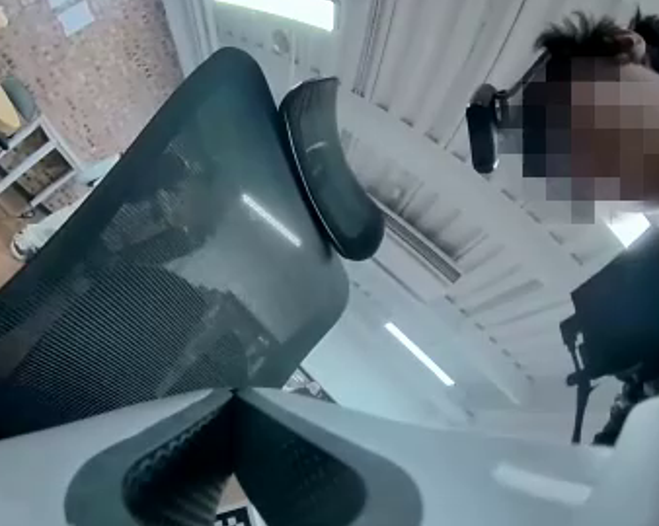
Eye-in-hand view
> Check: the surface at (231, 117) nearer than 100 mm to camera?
No
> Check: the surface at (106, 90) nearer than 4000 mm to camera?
Yes
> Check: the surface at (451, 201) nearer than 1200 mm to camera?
No
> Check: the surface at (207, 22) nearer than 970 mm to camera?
No
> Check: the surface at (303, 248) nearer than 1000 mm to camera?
Yes
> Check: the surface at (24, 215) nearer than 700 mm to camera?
No
